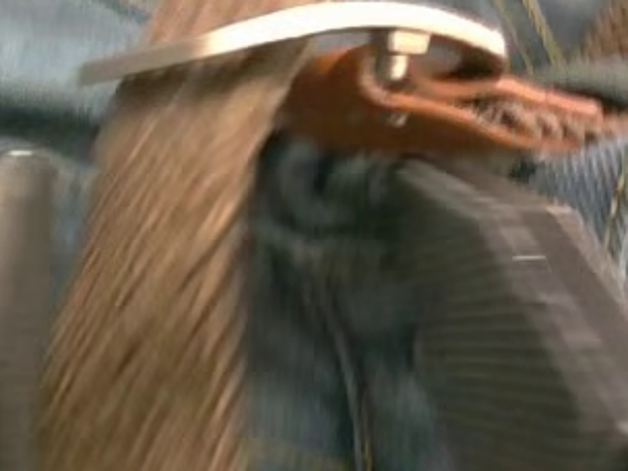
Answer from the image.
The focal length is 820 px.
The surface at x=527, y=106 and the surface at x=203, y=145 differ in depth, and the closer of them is the surface at x=203, y=145.
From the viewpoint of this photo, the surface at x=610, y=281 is 2.9 inches away.
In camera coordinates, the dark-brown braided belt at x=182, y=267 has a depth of 3.1 inches.
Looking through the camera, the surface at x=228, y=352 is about 3.0 inches away.
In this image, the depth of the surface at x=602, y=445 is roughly 2.5 inches.
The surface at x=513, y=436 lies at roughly 2.9 inches from the camera.
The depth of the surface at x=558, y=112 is 4.1 inches.
